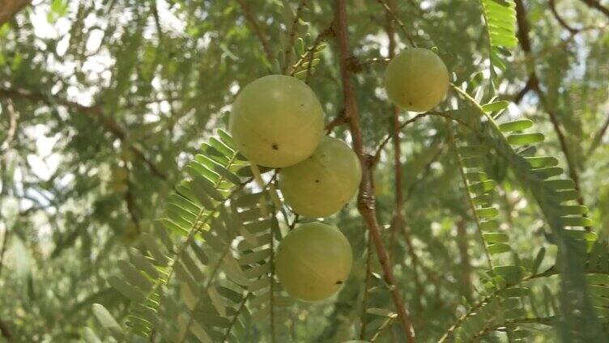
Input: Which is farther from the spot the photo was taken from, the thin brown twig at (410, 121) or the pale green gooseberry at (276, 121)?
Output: The thin brown twig
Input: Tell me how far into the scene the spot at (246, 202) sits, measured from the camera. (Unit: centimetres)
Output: 31.4 centimeters
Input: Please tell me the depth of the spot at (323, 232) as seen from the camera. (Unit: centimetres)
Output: 32.5 centimeters
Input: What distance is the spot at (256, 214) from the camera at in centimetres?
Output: 31.6 centimeters
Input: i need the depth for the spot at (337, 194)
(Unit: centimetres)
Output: 31.6 centimeters
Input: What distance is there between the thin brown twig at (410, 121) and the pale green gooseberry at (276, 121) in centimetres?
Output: 8.5 centimeters
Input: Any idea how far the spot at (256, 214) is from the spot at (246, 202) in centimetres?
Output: 0.5 centimeters
